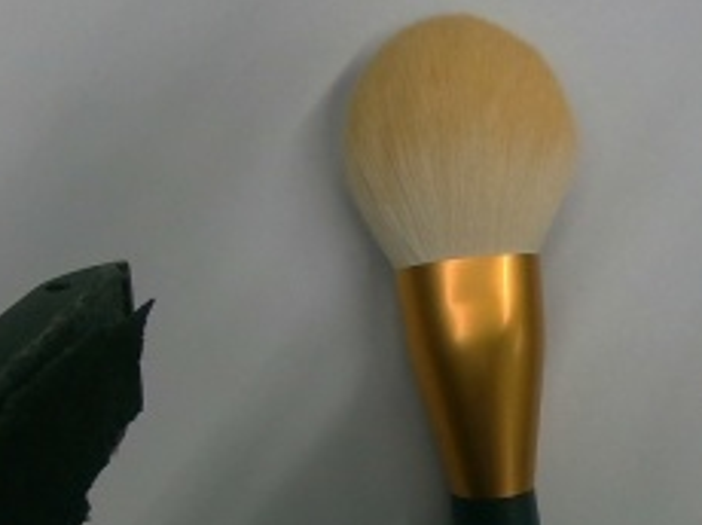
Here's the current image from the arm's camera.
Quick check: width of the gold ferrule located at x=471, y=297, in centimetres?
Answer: 2.4 cm
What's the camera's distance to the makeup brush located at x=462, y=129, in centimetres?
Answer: 12.5 cm
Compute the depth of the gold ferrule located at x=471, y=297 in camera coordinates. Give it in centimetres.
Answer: 12.8 cm
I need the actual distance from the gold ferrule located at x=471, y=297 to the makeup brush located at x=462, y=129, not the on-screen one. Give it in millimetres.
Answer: 32 mm
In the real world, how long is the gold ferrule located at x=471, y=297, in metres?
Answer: 0.045 m
